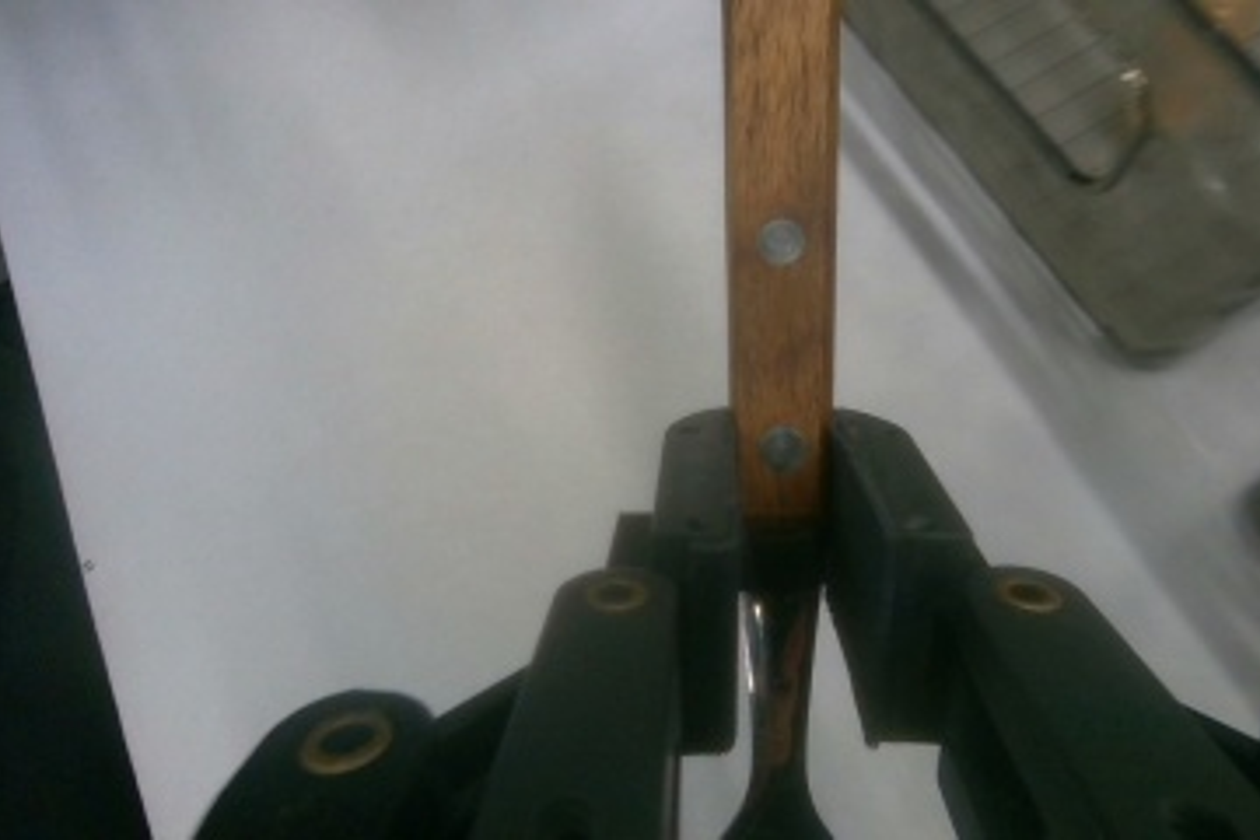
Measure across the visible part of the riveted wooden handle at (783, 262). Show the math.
Actual span: about 1.2 cm
Edges: (729, 262), (834, 262)
Apparent span = 834 - 729 = 105 px
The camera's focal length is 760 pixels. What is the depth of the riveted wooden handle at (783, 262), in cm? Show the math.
Depth = focal length * actual span / apparent span = 760 * 1.2 / 105 = 8.7 cm
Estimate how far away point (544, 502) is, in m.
0.18
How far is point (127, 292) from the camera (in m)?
0.21
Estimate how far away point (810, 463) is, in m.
0.09
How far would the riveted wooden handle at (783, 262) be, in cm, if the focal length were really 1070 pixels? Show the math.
Depth = focal length * actual span / apparent span = 1070 * 1.2 / 105 = 12.2 cm
